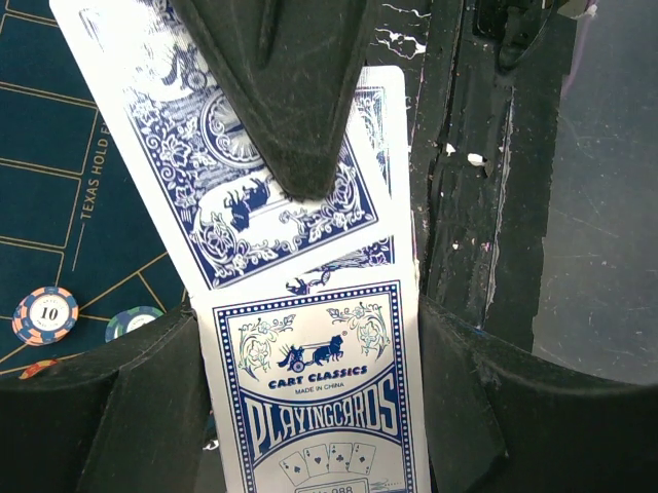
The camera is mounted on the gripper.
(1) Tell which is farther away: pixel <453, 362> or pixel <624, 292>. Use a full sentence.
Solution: For pixel <453, 362> versus pixel <624, 292>, the deeper object is pixel <624, 292>.
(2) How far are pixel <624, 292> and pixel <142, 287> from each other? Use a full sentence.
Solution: The distance of pixel <624, 292> from pixel <142, 287> is about 18.9 inches.
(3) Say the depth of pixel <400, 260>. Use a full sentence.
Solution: Relative to the camera, pixel <400, 260> sits at a depth of 4.7 inches.
